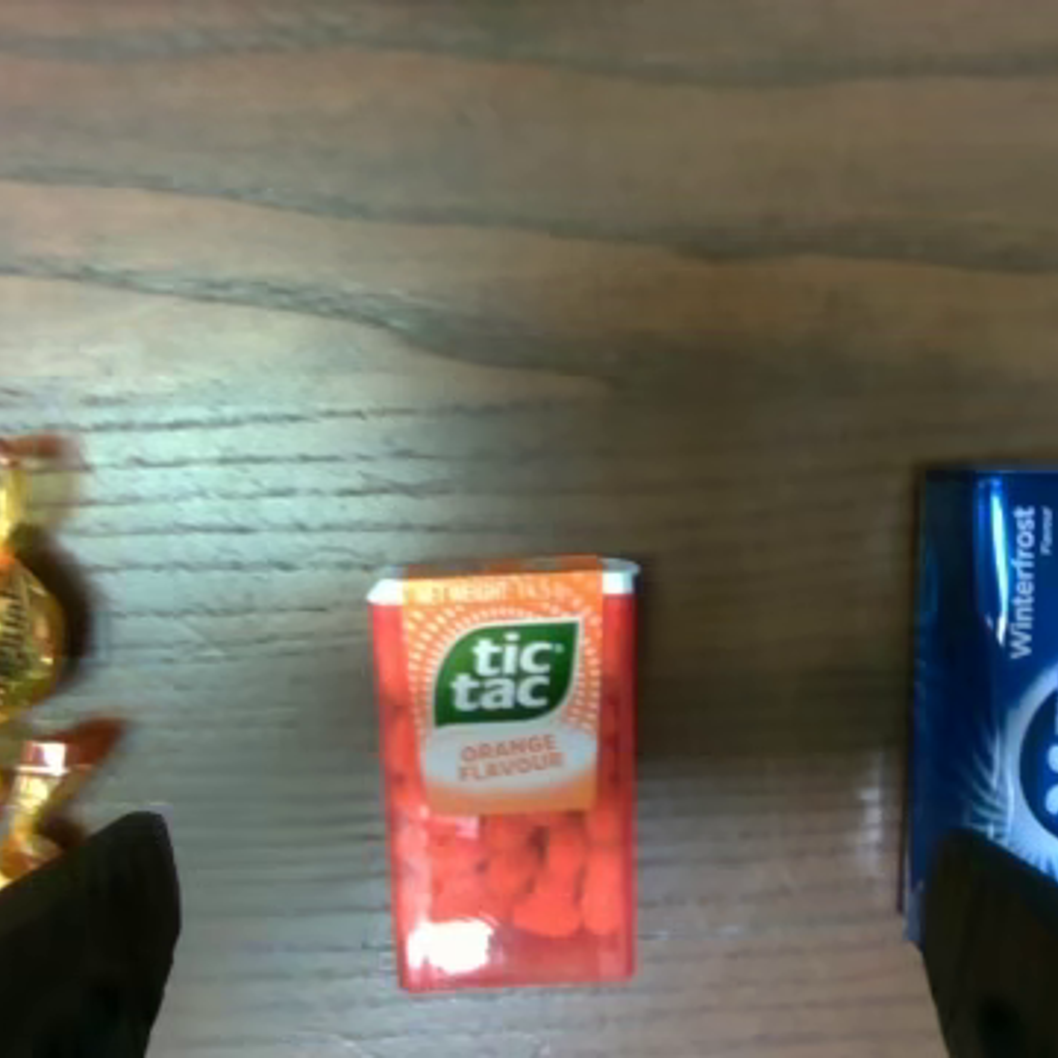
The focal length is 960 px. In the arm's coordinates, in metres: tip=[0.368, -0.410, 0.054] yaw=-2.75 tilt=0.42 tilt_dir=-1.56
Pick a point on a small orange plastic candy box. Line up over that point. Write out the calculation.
Small orange plastic candy box: pixel (501, 633)
Going straight down, the gripper lands at: (502, 755)
Offset right in the image ≈ 0.000 m
Offset up in the image ≈ 0.018 m
Image right, in the arm's axes = (cos(yaw), sin(yaw)) = (cos(-2.75), sin(-2.75)) = (-0.924, -0.382)
Image up, in the arm's axes = (-sin(yaw), cos(yaw)) = (0.382, -0.924)
Move = offset right * image right + offset up * image up = 0.000 * (-0.924, -0.382) + 0.018 * (0.382, -0.924) = (0.007, -0.017) m
Target = tip + move = (0.368, -0.410) + (0.007, -0.017) = (0.375, -0.427) m
Distance to move = sqrt(0.007^2 + (-0.017)^2) = 0.018 m
Lined up to begin with (within 0.02 m)? 0.018 < 0.02, so yes
